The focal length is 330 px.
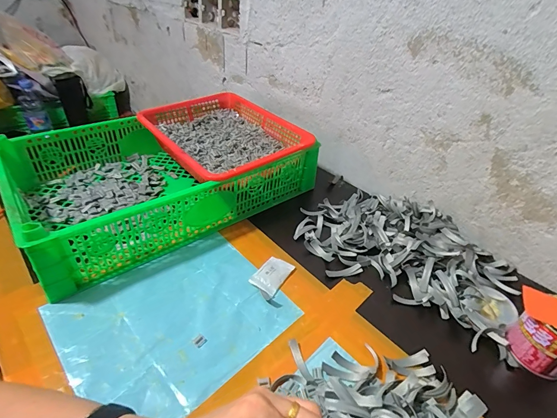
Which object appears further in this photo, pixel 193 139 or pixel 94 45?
pixel 94 45

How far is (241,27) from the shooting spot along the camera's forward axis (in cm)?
77.1

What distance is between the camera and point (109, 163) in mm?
636

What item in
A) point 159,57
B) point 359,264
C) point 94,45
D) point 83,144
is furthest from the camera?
point 94,45

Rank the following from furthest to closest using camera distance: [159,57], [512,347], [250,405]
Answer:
[159,57], [512,347], [250,405]

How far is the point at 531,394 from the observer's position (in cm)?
40.0

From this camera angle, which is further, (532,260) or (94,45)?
(94,45)

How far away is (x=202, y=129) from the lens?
2.289 ft

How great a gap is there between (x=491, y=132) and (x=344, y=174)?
0.286 m

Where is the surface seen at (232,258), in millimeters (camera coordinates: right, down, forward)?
(-68, 73, 495)

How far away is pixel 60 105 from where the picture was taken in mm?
1185

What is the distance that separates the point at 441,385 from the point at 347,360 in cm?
9.9

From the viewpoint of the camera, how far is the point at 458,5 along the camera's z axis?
0.441m

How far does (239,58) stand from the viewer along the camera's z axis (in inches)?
31.84

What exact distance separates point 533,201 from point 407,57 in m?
0.284

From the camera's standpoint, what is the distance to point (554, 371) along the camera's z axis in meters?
0.373

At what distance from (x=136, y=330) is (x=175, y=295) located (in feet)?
0.206

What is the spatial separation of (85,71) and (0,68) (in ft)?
0.812

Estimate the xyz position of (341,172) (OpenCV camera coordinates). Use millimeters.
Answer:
(135, -80, 701)

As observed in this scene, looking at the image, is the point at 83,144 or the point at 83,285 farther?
the point at 83,144

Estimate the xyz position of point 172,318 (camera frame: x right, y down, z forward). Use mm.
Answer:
(-130, 134, 409)

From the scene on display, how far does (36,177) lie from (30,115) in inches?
30.20

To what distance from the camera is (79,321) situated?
397mm
